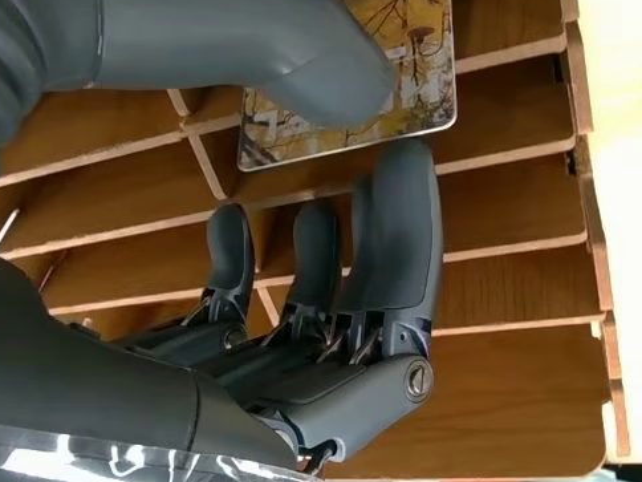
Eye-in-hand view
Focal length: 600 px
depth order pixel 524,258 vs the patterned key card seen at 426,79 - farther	pixel 524,258
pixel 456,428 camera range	203 mm
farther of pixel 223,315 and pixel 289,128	pixel 223,315
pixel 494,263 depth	181 mm
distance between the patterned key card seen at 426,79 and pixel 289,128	33 mm
